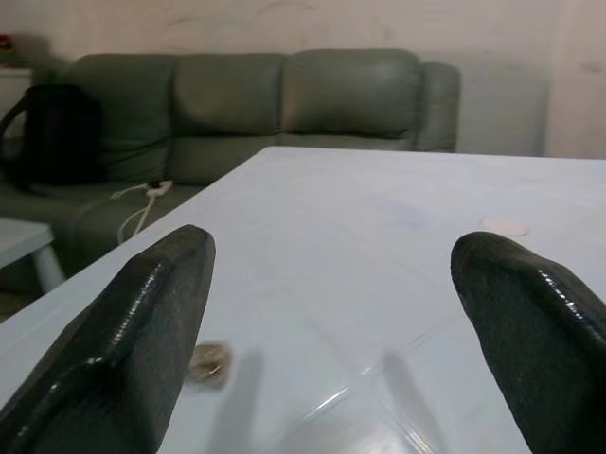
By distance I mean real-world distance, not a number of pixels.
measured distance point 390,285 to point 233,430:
0.161 metres
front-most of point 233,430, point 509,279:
point 509,279
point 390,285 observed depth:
0.293 metres
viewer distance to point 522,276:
0.073 metres
